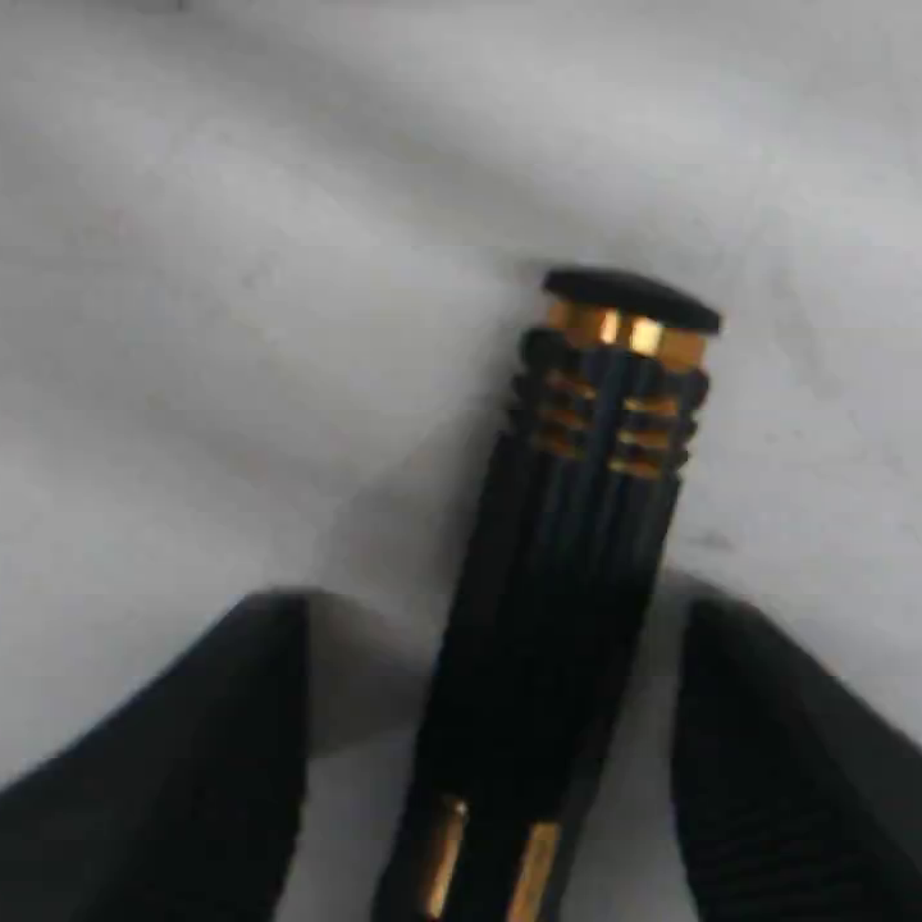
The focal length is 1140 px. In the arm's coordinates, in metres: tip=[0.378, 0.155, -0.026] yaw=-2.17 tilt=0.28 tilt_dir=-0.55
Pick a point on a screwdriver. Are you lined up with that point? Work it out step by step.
Screwdriver: at (588, 512)
Where the gripper would land: (494, 684)
Error right in the image ≈ 0.008 m
Error up in the image ≈ 0.021 m
Image right, in the arm's axes = (cos(yaw), sin(yaw)) = (cos(-2.17), sin(-2.17)) = (-0.564, -0.826)
Image up, in the arm's axes = (-sin(yaw), cos(yaw)) = (0.826, -0.564)
Move = error right · image right + error up · image up = 0.008 · (-0.564, -0.826) + 0.021 · (0.826, -0.564) = (0.013, -0.018) m
New position = tip + move = (0.378, 0.155) + (0.013, -0.018) = (0.391, 0.137) m
Length of the move = √(0.013² + (-0.018)²) = 0.022 m
Lined up (within 0.02 m)? 0.022 ≥ 0.02, so no
